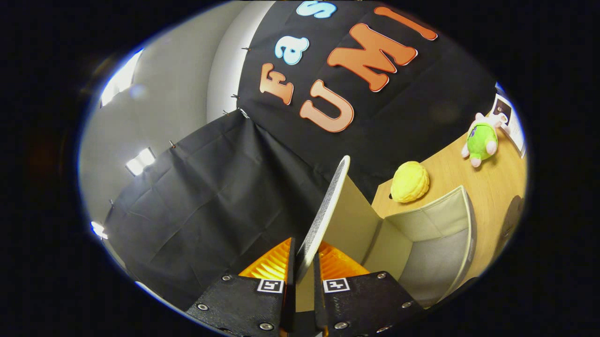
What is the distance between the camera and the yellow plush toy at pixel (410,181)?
Around 41.6 centimetres.
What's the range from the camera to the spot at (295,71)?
Around 67.6 centimetres.
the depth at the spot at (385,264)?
Around 22.4 centimetres.
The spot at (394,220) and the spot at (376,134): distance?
Around 56.9 centimetres.
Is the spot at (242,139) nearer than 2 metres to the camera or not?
Yes.
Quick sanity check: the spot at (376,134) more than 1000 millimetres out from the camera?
No.
